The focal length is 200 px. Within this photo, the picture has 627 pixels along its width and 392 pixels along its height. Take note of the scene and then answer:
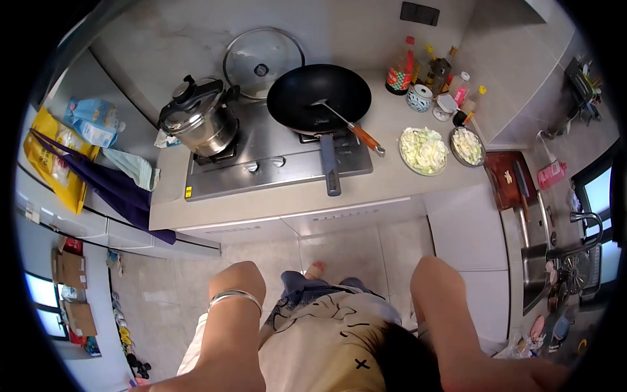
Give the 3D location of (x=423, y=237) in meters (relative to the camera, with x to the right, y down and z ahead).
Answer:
(0.832, 0.325, 1.459)

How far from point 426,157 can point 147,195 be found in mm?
1185

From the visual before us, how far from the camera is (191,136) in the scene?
0.523 m

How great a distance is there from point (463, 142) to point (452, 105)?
17.1cm

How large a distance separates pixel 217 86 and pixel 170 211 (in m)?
0.531

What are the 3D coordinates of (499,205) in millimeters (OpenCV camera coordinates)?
(749, 33, 595)

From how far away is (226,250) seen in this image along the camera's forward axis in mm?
1449

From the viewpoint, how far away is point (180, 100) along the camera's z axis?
45.1 centimetres

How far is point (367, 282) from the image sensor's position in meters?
1.446

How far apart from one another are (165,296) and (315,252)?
1.621 meters

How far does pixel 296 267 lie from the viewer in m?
1.414

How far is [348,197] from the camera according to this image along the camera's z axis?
2.169 feet

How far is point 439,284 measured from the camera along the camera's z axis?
0.603ft

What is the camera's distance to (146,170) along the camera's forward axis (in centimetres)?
63.7

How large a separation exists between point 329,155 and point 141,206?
0.821 metres

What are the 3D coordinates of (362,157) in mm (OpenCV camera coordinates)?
(142, -140, 682)

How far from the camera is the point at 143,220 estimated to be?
1.987 ft

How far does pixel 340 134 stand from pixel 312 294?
1.724ft
